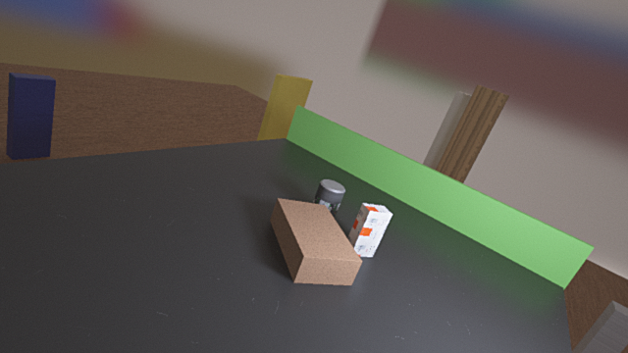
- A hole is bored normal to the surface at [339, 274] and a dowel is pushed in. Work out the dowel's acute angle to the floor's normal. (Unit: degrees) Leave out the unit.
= 90
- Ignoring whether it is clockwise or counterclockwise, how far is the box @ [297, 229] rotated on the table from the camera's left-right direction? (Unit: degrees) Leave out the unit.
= 71
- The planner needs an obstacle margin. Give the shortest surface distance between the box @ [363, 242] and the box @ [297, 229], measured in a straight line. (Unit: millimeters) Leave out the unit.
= 47
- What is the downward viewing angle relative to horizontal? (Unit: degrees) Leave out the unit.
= 20
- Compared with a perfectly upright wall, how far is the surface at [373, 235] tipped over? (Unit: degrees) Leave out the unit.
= 0
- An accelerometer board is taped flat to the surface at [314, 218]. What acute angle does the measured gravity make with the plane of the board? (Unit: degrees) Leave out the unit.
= 90
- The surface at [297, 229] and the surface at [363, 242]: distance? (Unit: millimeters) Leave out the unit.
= 195
